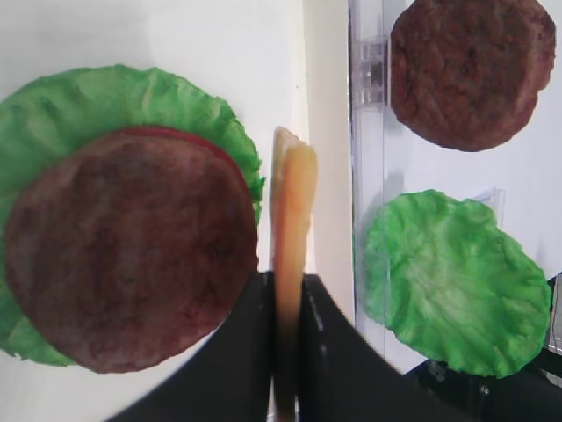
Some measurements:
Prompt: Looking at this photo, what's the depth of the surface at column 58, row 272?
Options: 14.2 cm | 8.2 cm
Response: 14.2 cm

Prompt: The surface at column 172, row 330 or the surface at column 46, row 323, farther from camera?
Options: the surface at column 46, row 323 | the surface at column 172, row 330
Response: the surface at column 172, row 330

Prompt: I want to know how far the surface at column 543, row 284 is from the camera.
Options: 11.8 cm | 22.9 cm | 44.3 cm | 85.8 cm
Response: 22.9 cm

